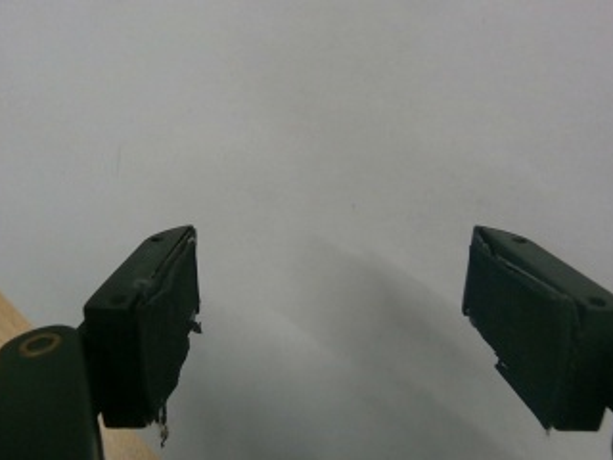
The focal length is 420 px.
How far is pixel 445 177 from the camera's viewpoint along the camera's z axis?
14.9 cm

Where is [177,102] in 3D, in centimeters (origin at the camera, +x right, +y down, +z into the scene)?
(-5.0, -4.9, 15.9)

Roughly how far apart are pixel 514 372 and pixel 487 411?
5.8cm

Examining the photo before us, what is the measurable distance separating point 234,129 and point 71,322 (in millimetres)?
89

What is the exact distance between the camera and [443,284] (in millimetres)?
140

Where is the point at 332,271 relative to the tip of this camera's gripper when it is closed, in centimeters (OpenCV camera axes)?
(0.3, 0.7, 2.9)

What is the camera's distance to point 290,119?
0.156 metres

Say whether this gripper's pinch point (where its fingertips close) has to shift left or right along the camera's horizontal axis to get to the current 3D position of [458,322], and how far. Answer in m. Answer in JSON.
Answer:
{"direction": "right", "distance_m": 0.043}

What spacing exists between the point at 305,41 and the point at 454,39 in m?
0.058

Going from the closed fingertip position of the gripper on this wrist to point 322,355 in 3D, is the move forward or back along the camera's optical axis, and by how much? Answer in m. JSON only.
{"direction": "forward", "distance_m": 0.022}

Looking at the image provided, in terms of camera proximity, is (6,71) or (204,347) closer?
(204,347)

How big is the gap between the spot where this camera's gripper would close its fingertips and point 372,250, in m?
0.034

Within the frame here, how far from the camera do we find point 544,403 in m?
0.073

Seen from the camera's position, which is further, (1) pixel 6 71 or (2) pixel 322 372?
(1) pixel 6 71

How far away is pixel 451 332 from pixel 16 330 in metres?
0.148

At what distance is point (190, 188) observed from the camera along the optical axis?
0.492 feet

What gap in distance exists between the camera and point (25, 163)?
0.506 feet

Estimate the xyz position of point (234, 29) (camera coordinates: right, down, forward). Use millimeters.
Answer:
(-29, -81, 166)

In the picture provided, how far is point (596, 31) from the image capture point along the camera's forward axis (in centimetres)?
16.1

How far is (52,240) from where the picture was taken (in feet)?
0.480

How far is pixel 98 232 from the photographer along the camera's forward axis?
0.147m

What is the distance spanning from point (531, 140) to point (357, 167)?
0.063m

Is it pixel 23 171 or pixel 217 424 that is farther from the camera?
pixel 23 171

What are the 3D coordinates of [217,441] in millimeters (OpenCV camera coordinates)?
(-28, 66, 129)

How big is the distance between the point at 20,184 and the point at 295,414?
0.130m
